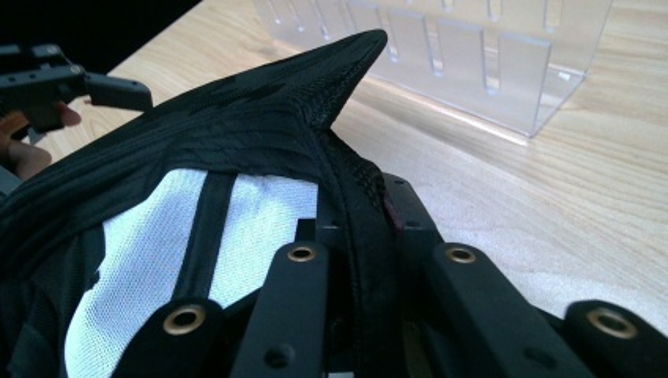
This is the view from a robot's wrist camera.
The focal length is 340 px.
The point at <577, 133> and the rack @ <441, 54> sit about 9.4 cm from each other.
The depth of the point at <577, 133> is 20.1 cm.
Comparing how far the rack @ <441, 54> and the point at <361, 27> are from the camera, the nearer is the rack @ <441, 54>.
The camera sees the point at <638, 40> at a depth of 22.5 cm.
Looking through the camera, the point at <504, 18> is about 23.2 cm away.
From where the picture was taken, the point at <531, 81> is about 17.5 cm away.
